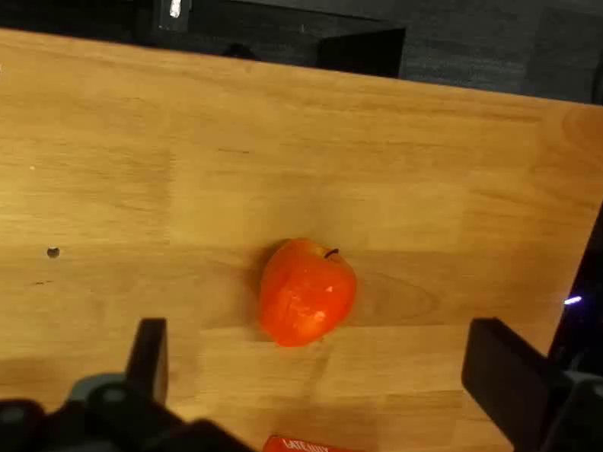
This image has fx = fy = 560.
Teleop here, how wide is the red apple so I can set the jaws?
0.075 m
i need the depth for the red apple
0.423 m
